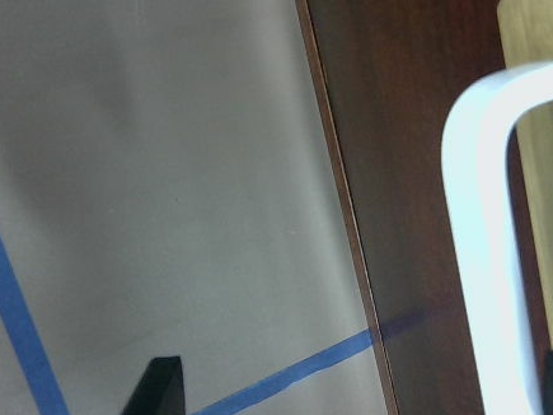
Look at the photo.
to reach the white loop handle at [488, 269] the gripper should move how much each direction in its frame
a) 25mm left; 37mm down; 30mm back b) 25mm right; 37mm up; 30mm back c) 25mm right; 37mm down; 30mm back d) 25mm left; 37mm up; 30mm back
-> b
